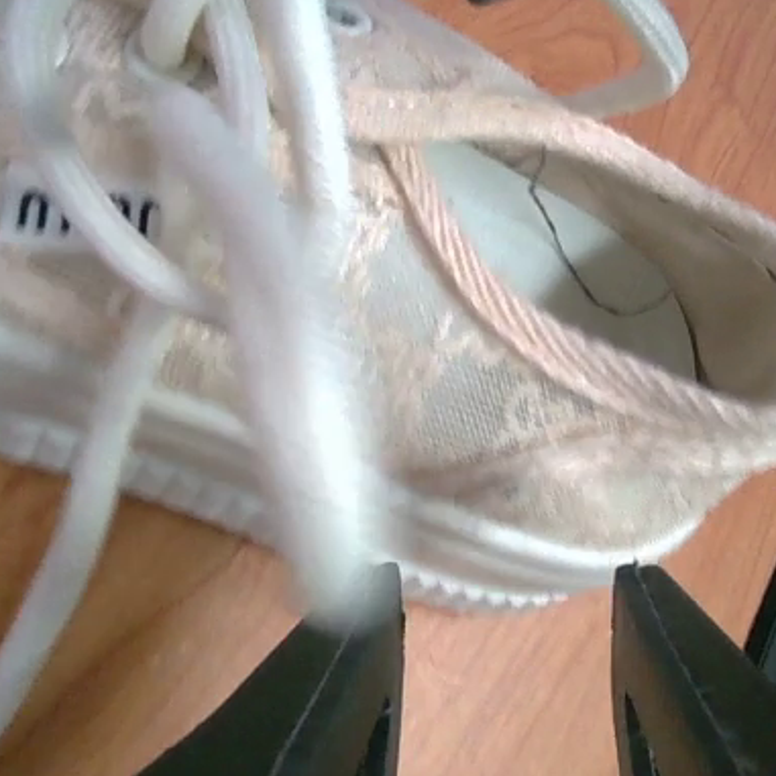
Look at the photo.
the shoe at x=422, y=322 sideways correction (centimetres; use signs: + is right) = -1.1
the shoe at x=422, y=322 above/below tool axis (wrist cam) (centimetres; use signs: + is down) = -2.8
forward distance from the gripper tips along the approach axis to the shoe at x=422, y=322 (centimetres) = 2.3
